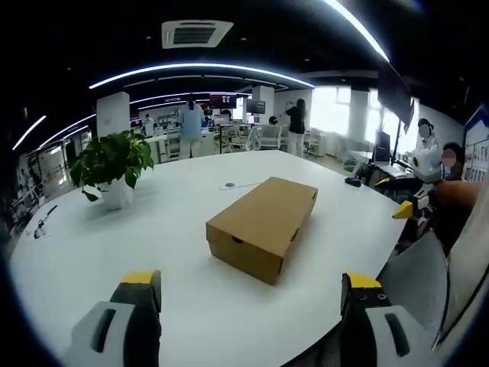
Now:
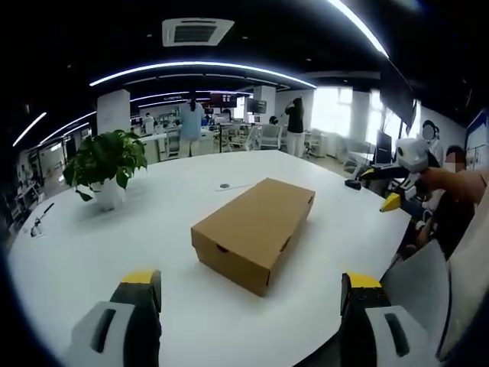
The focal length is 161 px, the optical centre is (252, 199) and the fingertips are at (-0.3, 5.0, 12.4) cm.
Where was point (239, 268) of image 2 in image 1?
[251, 259]
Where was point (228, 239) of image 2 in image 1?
[242, 231]
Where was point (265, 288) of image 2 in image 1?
[277, 276]
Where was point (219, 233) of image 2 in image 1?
[233, 226]
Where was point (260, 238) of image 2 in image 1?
[271, 230]
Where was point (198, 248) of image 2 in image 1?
[212, 241]
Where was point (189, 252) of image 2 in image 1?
[201, 248]
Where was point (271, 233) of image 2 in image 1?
[281, 226]
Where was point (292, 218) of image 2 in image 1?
[298, 212]
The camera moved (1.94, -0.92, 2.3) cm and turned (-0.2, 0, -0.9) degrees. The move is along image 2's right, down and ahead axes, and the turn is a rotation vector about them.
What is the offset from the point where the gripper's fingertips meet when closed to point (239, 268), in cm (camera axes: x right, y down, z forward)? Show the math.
In image 1: (251, 259)
Lens distortion: too large to triangulate
Depth ≈ 23.9 cm
Right of the camera ≈ -2.0 cm
Down from the camera ≈ 11.0 cm
Offset = (right, down, depth) - fingertips = (-2.0, 11.0, 23.9) - (-0.3, 5.0, 12.4) = (-1.7, 6.0, 11.5) cm
If I closed now, would that point be between the fingertips? no
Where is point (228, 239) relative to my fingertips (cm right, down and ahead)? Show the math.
In image 1: (242, 231)
Lens distortion: too large to triangulate
Depth ≈ 25.1 cm
Right of the camera ≈ -3.9 cm
Down from the camera ≈ 6.5 cm
Offset = (right, down, depth) - fingertips = (-3.9, 6.5, 25.1) - (-0.3, 5.0, 12.4) = (-3.6, 1.5, 12.7) cm
If I closed now, would that point be between the fingertips? no
